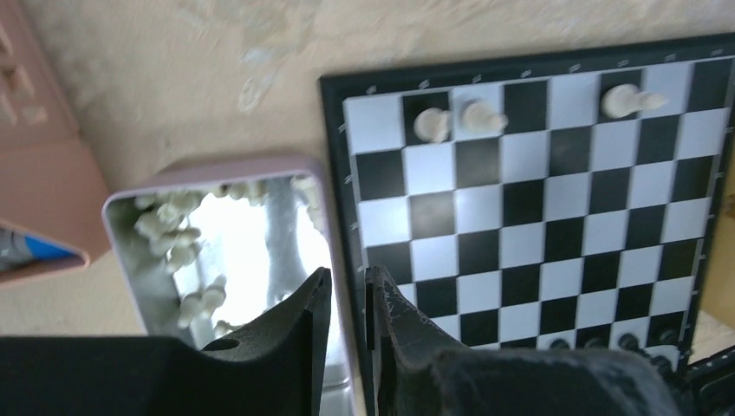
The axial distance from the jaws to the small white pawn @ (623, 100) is 12.2 centimeters.
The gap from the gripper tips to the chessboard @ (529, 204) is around 15.8 centimeters.
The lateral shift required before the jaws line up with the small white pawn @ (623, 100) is 16.2 centimeters to the right.
